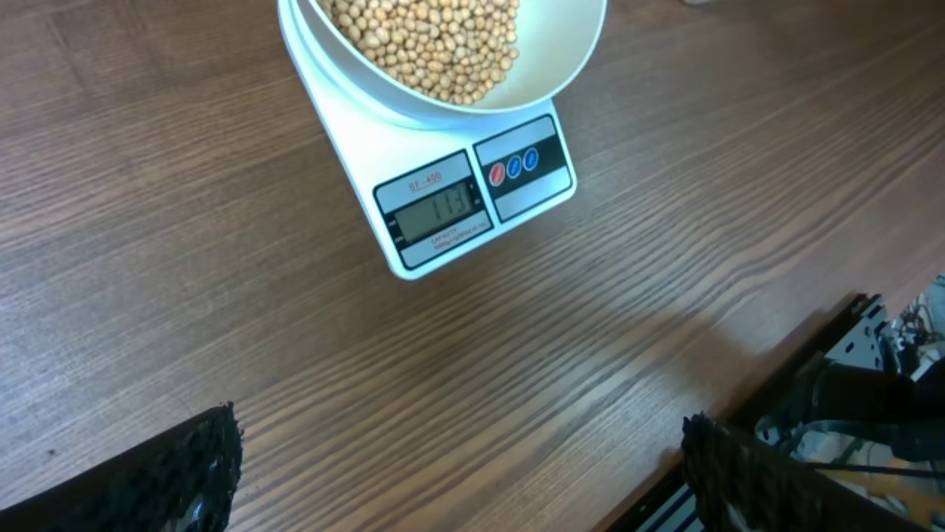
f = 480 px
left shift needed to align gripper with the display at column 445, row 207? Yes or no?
yes
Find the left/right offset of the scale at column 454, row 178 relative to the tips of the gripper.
1.2 centimetres left to line up with the scale at column 454, row 178.
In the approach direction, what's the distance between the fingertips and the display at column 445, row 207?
Around 21.6 centimetres forward.
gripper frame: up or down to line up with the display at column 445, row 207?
In the tool frame, the vertical direction toward the display at column 445, row 207 is down.
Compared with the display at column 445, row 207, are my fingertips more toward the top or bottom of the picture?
The fingertips are closer to the bottom edge than the display at column 445, row 207.
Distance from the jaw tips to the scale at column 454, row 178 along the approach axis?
22.4 centimetres in the pointing direction.
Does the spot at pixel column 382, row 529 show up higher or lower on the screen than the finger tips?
In the 2D image, the spot at pixel column 382, row 529 appears lower than the finger tips.
